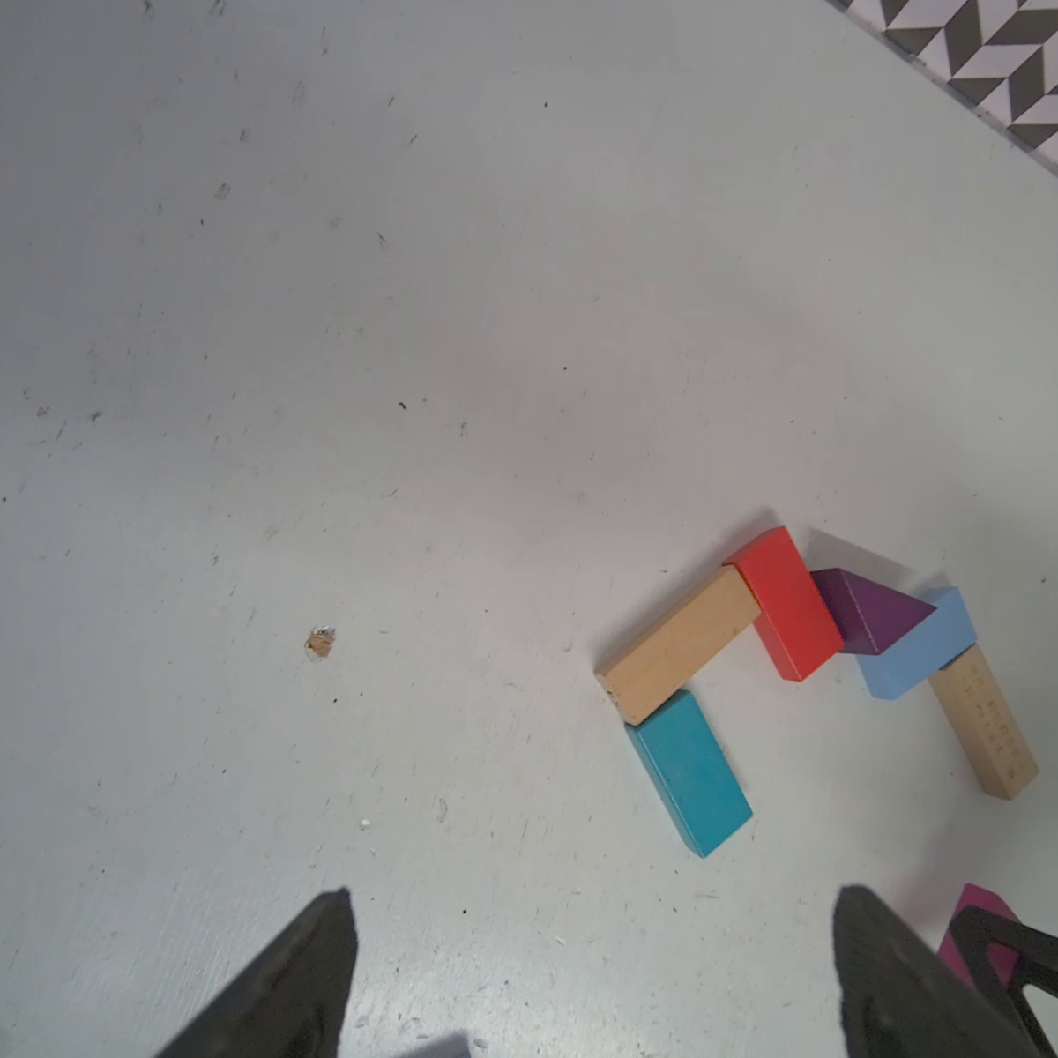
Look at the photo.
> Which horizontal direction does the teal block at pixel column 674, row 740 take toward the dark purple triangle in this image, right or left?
right
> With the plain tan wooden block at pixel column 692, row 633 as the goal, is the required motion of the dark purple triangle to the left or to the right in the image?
left
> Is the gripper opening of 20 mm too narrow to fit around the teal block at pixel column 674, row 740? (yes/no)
yes
